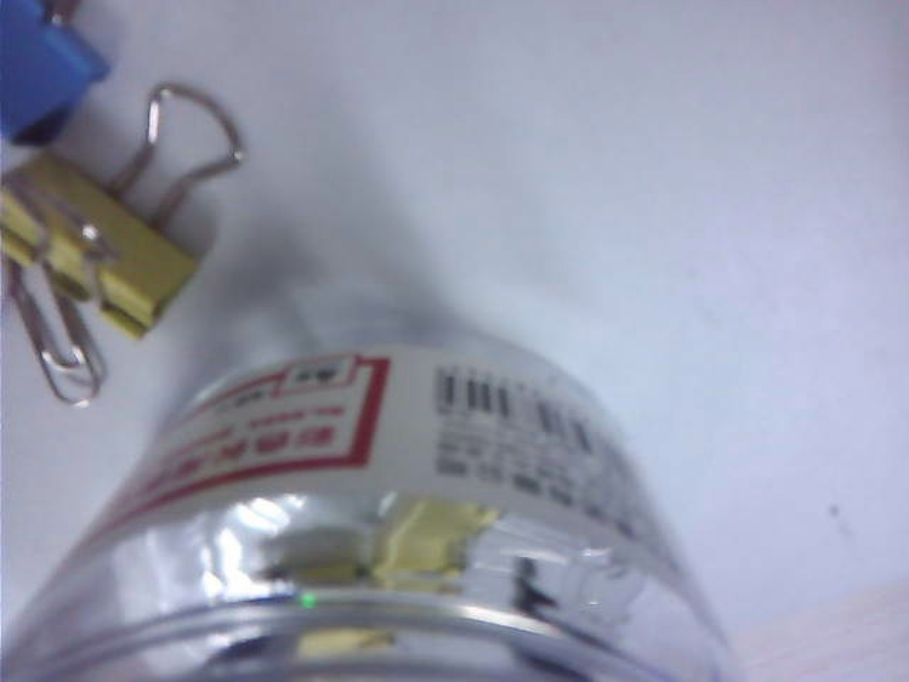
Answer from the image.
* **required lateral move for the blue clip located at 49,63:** left
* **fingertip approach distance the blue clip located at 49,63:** 0.024 meters
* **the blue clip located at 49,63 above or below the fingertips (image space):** above
